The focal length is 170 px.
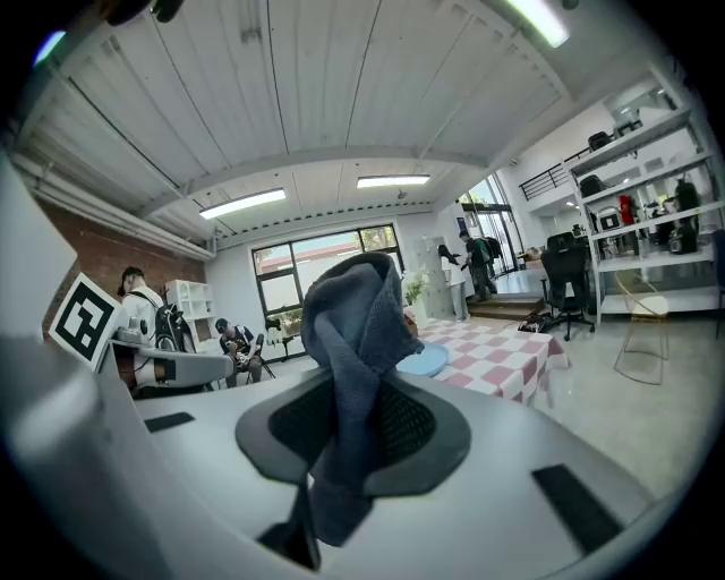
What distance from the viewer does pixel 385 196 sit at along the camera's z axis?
3.419 metres

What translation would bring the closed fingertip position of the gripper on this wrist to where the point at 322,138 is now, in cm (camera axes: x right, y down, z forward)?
(-43.0, -177.7, 150.8)

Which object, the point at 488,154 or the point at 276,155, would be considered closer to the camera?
the point at 276,155

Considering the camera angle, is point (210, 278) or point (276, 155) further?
point (210, 278)

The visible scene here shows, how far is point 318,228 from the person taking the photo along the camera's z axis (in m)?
3.668

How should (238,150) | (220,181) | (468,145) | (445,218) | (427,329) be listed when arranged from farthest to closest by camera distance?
1. (445,218)
2. (468,145)
3. (220,181)
4. (238,150)
5. (427,329)

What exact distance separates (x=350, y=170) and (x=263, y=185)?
131.9 centimetres

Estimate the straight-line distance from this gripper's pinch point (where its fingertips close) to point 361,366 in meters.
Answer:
0.029

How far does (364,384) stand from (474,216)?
588.2cm

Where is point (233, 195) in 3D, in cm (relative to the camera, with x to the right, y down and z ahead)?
(-188.3, -136.2, 204.9)

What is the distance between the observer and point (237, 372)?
1.782 meters

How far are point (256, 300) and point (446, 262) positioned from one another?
404.9 cm

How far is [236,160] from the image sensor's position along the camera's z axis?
1.482m

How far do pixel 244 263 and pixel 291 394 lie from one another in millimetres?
4140

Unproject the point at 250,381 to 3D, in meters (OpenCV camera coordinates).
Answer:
(-1.664, 1.455, 2.168)

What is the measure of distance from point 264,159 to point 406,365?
8.177 ft

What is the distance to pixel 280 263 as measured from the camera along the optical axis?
3695 millimetres

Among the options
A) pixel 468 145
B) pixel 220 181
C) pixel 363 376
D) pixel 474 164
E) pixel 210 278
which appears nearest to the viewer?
pixel 363 376

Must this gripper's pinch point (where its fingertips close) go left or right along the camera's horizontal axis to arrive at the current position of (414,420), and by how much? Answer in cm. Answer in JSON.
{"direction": "right", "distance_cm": 3.0}

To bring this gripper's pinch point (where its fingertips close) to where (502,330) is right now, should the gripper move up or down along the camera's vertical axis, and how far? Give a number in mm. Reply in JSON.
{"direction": "down", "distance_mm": 129}

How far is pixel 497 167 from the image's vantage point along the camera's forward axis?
2.196 metres

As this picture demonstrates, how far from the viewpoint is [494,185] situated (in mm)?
4338

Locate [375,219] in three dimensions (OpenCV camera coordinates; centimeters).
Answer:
(37.7, -160.5, 392.8)

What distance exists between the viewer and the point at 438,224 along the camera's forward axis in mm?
4129

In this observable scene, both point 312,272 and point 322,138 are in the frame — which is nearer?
point 322,138

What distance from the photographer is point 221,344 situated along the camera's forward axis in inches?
76.13

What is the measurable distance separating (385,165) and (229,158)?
218.3 centimetres
